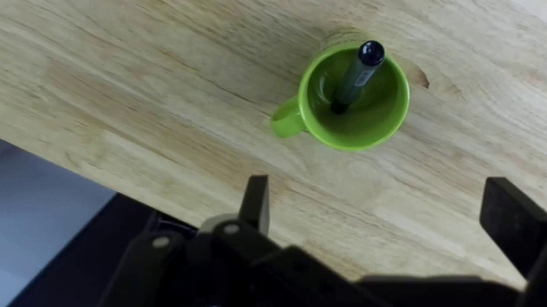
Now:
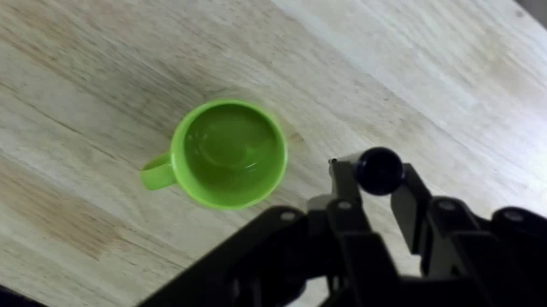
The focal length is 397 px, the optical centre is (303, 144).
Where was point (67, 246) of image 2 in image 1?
hidden
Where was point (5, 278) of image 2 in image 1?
[202, 223]
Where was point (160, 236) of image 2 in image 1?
[324, 187]
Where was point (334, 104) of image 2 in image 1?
[493, 52]
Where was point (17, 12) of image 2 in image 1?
out of view
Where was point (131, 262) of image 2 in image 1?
[300, 209]
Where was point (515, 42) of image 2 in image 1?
out of view
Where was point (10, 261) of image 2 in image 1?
[205, 210]
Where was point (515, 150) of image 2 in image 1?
out of view
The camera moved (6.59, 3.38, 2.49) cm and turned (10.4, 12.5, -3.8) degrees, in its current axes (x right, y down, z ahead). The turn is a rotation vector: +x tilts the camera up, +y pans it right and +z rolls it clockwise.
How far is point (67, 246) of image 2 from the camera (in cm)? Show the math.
In image 1: hidden, so can't triangulate
Depth by eye ~ 39.6 cm
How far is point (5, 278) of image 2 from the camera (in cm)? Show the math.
In image 1: (202, 223)
Lens distortion: small
With the camera's turn undone = (202, 223) rotated by (-10.4, -12.5, 3.8) degrees = (85, 302)
Shift in x = 85 - 5 = 80 px
Pixels from centre = 85 - 303 = -218 px
Depth = (focal length * move right - pixels from centre * move ahead) / shift = (397 * 6.59 - (-218) * 2.49) / 80 = (2616.23 - (-542.82)) / 80 = 3159.05 / 80 = 39.5 cm
